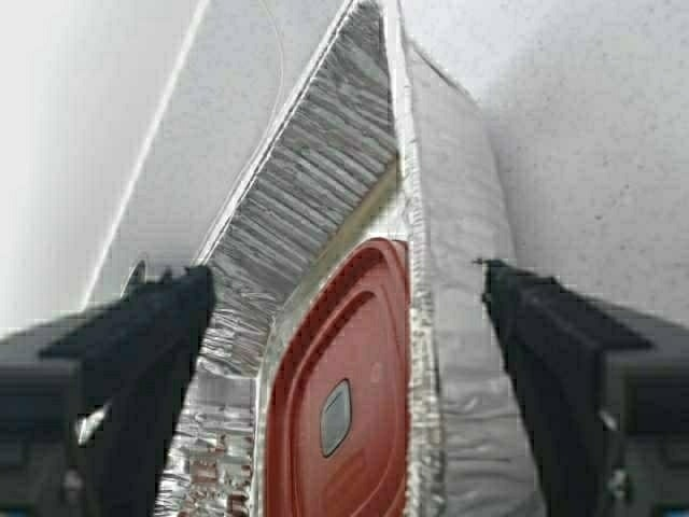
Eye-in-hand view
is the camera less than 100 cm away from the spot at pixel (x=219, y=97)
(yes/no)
Yes.
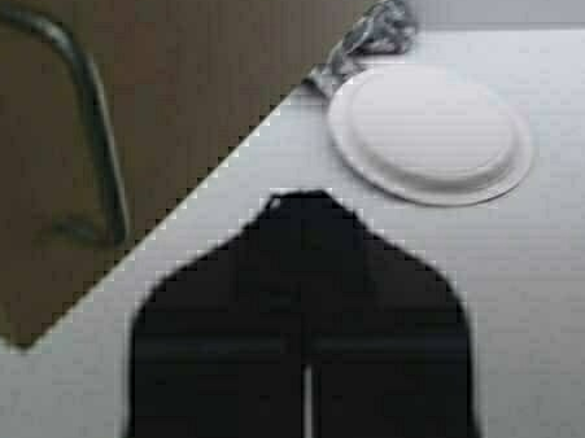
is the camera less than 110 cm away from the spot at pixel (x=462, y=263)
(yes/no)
Yes.
